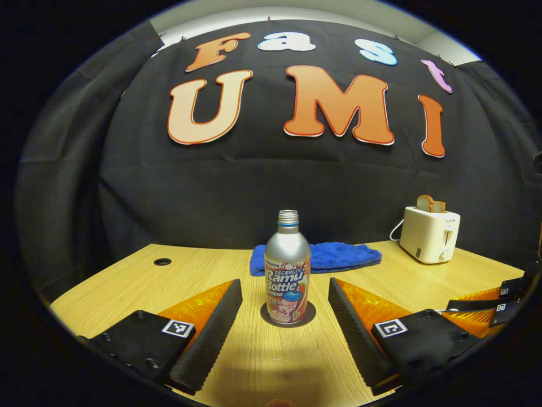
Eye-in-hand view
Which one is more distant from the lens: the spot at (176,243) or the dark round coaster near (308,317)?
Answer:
spot at (176,243)
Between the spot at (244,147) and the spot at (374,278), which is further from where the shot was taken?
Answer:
spot at (244,147)
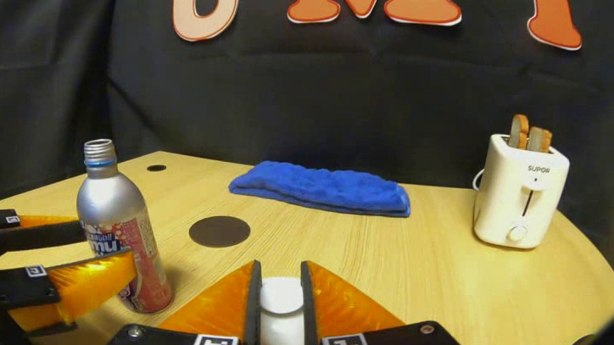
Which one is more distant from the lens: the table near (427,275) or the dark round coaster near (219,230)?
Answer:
dark round coaster
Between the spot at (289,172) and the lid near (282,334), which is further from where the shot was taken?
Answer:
spot at (289,172)
